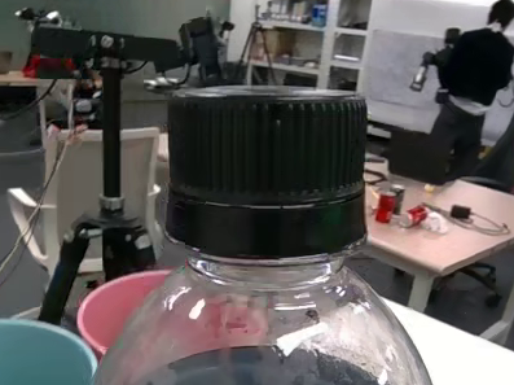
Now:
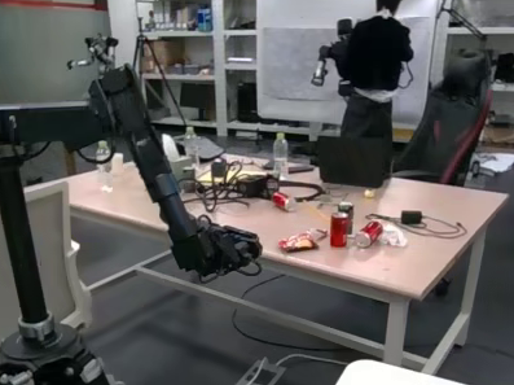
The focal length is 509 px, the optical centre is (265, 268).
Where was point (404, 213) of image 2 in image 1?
[454, 207]
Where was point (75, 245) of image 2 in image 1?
[156, 188]
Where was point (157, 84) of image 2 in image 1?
[263, 72]
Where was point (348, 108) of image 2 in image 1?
[440, 116]
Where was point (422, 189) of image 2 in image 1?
[482, 193]
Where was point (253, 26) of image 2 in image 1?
[364, 27]
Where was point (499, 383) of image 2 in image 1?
out of view
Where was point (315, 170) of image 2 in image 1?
[385, 162]
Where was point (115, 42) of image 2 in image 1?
[231, 26]
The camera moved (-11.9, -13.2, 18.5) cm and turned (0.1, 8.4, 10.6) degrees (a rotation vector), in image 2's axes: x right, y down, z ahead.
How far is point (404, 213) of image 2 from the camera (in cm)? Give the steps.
Match in image 1: (454, 207)
Lens distortion: small
With the camera's turn undone = (454, 207) rotated by (-0.1, -8.4, -10.6) degrees = (360, 185)
Shift in x = 360 − 404 = -44 px
Pixels from centre = 360 − 265 = 95 px
Depth = (focal length × move right − pixels from centre × move ahead) ÷ shift = (509 × (-11.9) − 95 × 18.5) ÷ (-44) = (-6057.1 − 1757.5) ÷ (-44) = -7814.6 ÷ (-44) = 177.6 cm
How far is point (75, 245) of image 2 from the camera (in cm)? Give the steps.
Match in image 1: (156, 188)
Lens distortion: small
With the camera's turn undone = (156, 188) rotated by (-0.1, -8.4, -10.6) degrees = (62, 215)
Shift in y = 215 − 245 = -30 px
Pixels from centre = 215 − 268 = -53 px
Depth = (focal length × move down − pixels from centre × move ahead) ÷ shift = (509 × (-13.2) − (-53) × 18.5) ÷ (-30) = (-6718.8 − (-980.5)) ÷ (-30) = -5738.3 ÷ (-30) = 191.3 cm
